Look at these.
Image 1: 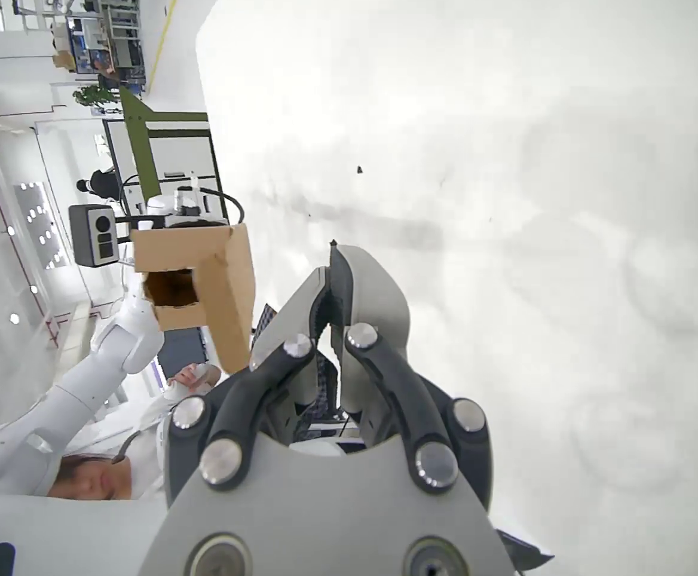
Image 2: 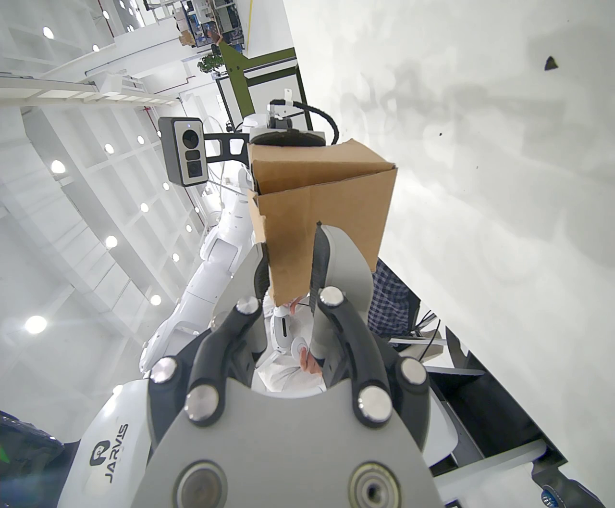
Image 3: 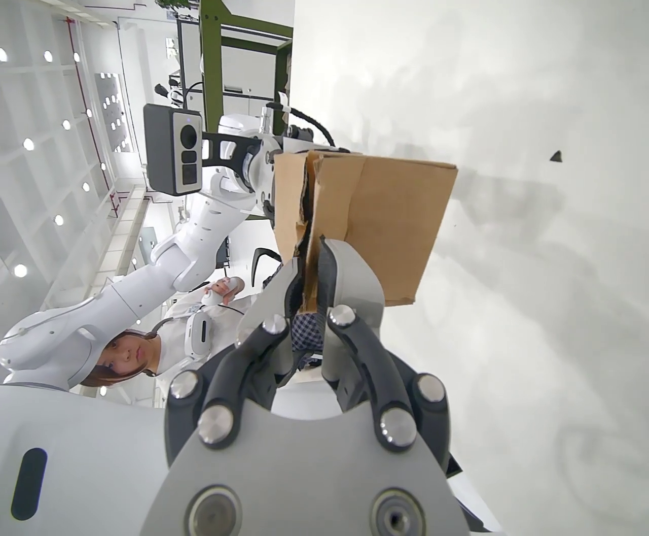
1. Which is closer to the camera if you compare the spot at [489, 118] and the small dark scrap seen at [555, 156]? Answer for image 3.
The small dark scrap seen at [555, 156]
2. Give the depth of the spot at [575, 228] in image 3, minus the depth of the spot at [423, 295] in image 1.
-12.5 cm
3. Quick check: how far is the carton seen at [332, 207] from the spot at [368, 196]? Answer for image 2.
Approximately 3.0 cm
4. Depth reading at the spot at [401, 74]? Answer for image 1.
Approximately 20.4 cm
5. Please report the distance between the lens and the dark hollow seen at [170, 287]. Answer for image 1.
Approximately 24.7 cm
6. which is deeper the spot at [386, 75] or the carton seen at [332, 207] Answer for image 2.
The spot at [386, 75]
